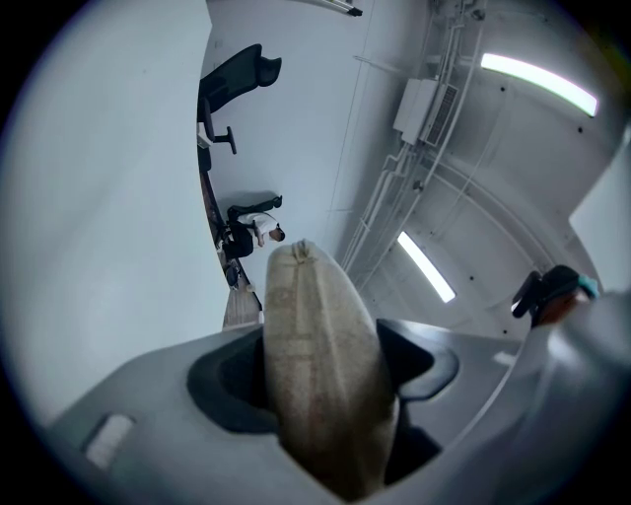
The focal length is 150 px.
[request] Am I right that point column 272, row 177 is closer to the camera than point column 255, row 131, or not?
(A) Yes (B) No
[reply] B
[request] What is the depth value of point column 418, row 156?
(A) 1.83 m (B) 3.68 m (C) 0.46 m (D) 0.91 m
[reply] A
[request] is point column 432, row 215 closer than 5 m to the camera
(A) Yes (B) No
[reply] A
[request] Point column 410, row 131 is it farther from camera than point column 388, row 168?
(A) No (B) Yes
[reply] A
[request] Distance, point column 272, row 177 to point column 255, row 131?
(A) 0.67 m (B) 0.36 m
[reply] A
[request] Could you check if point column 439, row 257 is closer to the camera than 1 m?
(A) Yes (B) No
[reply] B
